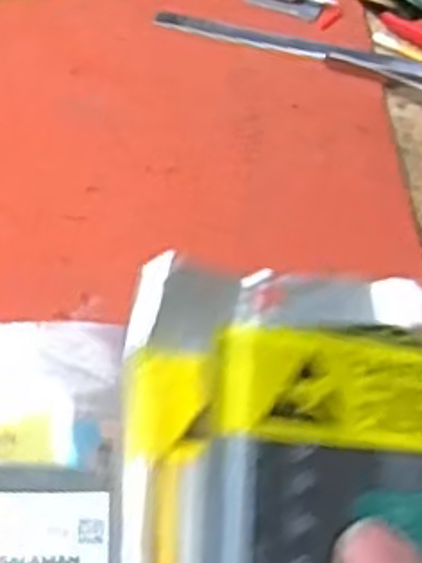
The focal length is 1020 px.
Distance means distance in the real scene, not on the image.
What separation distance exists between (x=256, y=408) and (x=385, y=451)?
39 mm

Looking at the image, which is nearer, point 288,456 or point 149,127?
point 288,456

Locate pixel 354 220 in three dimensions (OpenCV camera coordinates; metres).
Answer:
(0.058, -0.024, 0.411)

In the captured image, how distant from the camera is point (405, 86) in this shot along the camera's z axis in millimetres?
442

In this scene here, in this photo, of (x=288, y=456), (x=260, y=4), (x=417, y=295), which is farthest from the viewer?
(x=260, y=4)

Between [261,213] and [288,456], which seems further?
[261,213]

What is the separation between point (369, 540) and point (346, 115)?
0.230 meters

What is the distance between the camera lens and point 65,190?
433 mm

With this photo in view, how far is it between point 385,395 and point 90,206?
19.6 cm

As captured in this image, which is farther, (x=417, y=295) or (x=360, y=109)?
(x=360, y=109)

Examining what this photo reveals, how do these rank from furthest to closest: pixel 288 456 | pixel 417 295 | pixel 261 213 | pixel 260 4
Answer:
pixel 260 4, pixel 261 213, pixel 417 295, pixel 288 456

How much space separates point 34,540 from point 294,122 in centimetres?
23.6

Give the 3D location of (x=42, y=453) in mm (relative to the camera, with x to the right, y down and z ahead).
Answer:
(-46, 46, 276)

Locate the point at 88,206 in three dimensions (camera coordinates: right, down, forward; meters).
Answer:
(-0.051, -0.031, 0.427)

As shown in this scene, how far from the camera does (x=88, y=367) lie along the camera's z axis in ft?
0.941

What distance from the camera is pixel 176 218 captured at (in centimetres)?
42.1

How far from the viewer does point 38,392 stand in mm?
283

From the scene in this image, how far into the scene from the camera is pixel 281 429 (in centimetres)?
25.6

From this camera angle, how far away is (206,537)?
25.0 centimetres

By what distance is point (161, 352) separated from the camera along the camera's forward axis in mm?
262

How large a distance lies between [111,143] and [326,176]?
0.094 metres

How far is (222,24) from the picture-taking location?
0.471 m

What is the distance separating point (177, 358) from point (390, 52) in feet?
0.791
